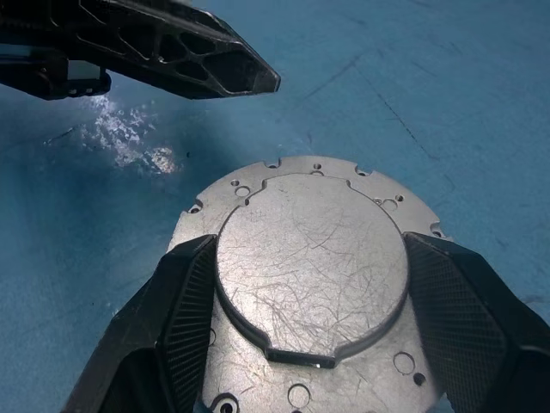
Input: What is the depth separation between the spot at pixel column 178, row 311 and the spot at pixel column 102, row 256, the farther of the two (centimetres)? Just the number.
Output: 8
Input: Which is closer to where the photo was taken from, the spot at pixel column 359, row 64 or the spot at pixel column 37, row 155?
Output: spot at pixel column 37, row 155
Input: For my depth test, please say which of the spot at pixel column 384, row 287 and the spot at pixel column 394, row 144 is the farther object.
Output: spot at pixel column 394, row 144
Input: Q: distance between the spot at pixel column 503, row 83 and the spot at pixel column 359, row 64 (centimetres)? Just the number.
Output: 10
